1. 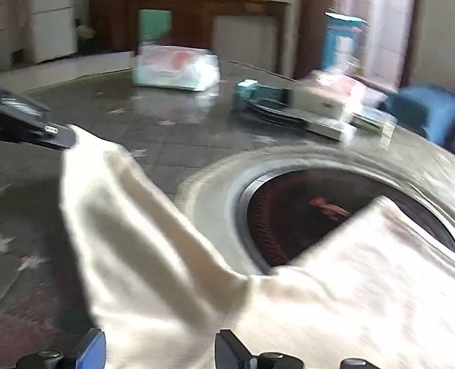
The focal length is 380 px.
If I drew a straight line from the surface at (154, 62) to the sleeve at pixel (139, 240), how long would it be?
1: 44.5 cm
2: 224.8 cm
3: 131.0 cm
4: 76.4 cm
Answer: 1
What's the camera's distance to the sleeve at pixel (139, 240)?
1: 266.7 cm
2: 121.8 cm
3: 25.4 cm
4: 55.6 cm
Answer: 3
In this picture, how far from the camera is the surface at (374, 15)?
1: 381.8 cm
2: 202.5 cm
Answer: 1
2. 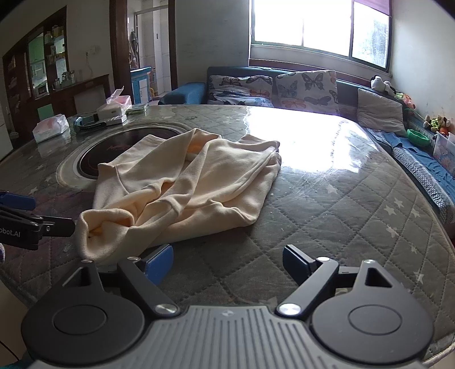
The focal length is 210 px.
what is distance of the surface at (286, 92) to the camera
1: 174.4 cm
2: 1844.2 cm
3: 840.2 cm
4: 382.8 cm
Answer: 1
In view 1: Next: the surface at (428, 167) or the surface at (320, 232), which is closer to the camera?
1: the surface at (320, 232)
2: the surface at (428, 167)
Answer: 1
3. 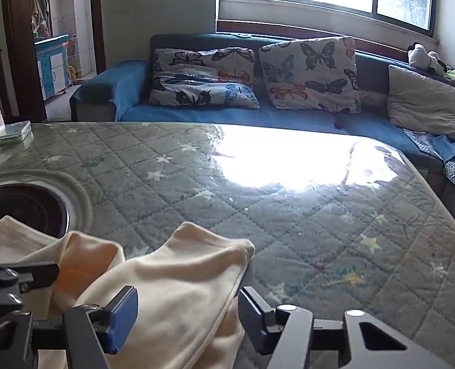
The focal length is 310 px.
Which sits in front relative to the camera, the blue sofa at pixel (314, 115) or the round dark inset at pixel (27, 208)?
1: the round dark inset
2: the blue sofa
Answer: 1
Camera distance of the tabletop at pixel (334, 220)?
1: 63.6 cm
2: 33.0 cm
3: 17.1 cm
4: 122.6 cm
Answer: 2
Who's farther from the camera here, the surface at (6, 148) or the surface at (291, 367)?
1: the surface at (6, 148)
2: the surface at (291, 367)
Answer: 1
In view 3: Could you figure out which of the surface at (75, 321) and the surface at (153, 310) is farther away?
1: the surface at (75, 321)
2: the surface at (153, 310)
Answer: 2
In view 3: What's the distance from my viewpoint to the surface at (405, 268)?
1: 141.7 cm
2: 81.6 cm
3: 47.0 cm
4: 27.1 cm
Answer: 4
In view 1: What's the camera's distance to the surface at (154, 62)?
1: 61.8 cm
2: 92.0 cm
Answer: 1
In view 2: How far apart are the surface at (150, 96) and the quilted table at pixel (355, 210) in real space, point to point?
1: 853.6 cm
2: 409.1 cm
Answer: 2
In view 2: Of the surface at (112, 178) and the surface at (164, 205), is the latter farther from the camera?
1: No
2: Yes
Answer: 1
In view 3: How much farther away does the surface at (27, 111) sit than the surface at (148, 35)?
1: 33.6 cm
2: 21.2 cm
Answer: 1
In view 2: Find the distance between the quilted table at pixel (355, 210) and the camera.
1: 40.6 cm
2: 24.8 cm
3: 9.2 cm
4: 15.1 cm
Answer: 2
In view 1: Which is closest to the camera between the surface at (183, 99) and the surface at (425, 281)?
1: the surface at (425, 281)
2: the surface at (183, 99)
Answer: 1
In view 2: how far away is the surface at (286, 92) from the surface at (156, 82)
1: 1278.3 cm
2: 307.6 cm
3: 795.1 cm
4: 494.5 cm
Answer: 2
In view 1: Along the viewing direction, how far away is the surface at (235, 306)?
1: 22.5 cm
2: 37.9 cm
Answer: 1
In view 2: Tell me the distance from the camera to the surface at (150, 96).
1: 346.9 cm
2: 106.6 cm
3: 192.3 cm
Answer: 1
